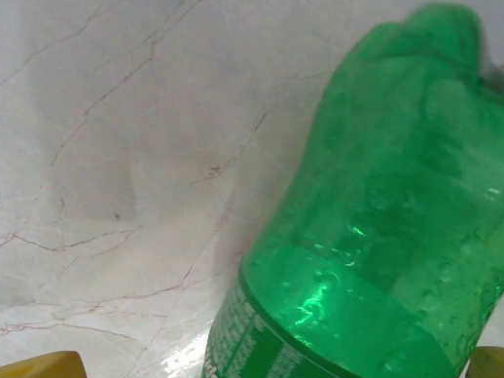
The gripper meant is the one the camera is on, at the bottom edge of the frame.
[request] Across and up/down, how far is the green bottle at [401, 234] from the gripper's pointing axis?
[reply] 28 mm right / 34 mm up
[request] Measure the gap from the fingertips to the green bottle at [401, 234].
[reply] 44 mm
